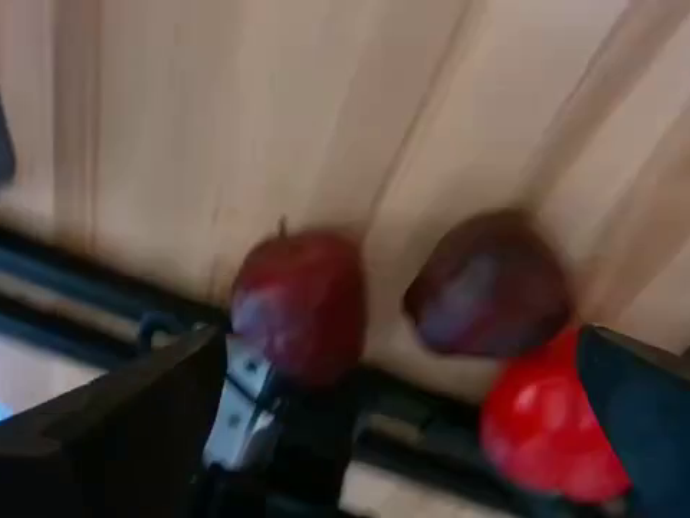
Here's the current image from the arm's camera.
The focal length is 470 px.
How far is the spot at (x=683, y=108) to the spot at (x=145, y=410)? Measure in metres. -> Somewhere around 0.219 m.
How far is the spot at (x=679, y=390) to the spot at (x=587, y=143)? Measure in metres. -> Somewhere around 0.152 m.
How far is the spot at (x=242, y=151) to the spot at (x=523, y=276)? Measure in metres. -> Somewhere around 0.144 m.
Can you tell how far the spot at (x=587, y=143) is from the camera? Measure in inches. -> Estimated at 7.8 in.
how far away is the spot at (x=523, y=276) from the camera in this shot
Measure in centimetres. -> Approximately 19.4 cm.
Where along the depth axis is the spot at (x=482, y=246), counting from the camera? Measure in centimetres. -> It's roughly 19.7 cm from the lens.
